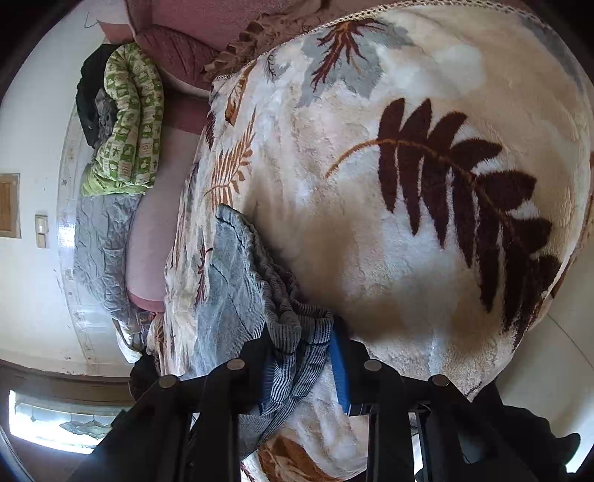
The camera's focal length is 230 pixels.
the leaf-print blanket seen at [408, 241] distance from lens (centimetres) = 9
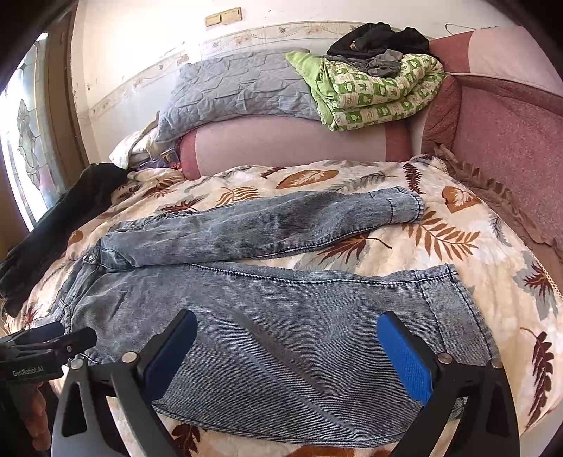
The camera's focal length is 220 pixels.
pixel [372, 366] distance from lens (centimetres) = 14
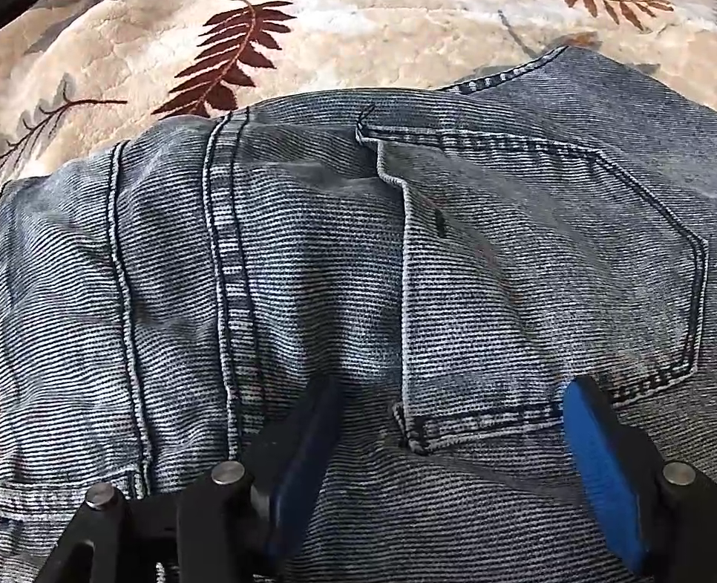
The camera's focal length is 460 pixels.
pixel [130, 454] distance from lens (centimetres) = 10
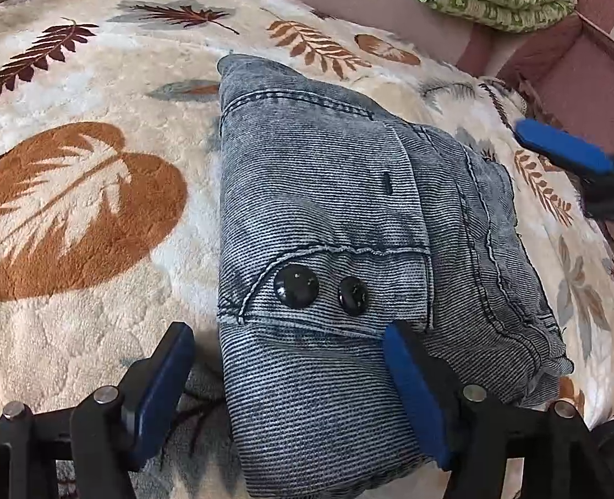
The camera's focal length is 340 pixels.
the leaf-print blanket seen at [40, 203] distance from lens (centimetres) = 12
